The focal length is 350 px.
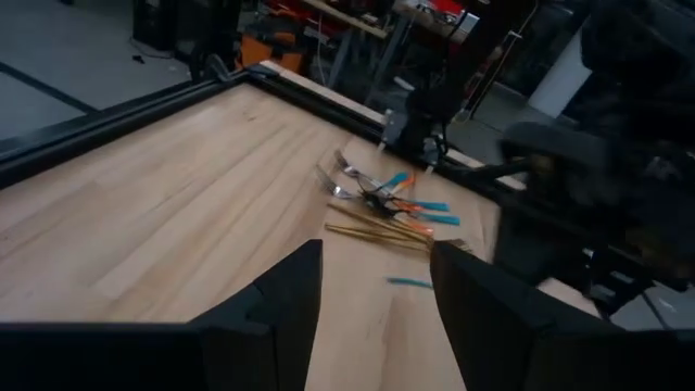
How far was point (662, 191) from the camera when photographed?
216 mm

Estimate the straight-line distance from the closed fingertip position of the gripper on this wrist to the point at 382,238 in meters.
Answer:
0.372

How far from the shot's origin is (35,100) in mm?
1767

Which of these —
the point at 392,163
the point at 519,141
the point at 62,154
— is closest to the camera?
the point at 519,141

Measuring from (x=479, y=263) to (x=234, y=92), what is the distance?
2.163 feet

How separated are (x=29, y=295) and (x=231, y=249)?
0.525 feet

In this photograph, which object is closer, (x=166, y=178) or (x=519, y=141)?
(x=519, y=141)

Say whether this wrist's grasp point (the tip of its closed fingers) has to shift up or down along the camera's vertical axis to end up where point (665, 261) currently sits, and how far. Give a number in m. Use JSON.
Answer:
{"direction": "down", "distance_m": 0.020}

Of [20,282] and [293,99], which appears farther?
[293,99]

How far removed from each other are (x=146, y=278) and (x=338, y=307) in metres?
0.181

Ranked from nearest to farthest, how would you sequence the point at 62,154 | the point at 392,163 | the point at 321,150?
1. the point at 62,154
2. the point at 321,150
3. the point at 392,163

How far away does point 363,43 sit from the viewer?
3.015 m

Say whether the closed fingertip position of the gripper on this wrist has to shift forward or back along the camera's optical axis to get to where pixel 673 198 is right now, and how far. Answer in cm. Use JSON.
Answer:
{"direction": "forward", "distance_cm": 10.3}

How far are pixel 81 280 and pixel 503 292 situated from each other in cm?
33.2

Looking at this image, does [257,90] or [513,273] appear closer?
[513,273]

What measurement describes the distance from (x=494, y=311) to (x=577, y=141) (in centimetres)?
15.5

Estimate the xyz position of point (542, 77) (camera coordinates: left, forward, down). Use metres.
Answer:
(-2.571, 4.660, -1.626)

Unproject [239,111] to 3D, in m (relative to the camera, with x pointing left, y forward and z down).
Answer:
(0.192, 0.611, -0.153)

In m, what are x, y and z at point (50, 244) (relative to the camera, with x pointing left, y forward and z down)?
(0.256, 0.298, 0.039)

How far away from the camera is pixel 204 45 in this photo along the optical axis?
2608 mm

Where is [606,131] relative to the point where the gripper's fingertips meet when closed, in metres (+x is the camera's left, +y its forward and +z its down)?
(-0.168, 0.132, -0.066)

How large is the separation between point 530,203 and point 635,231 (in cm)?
6.9

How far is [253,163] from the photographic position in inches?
19.91

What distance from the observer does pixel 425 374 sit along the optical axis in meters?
0.338

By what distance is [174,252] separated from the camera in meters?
0.339

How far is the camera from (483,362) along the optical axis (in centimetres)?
7.5

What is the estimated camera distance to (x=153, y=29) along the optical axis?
2.651m
